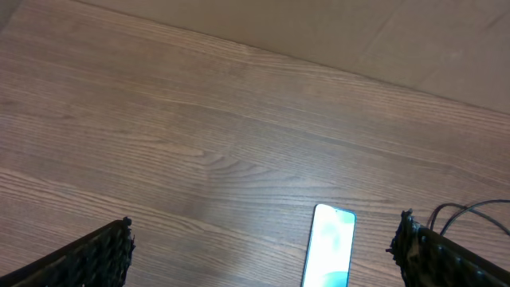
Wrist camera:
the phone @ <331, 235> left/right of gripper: Right.
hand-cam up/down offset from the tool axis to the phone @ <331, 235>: Down by 27 centimetres.
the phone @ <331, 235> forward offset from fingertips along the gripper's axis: 27 centimetres.
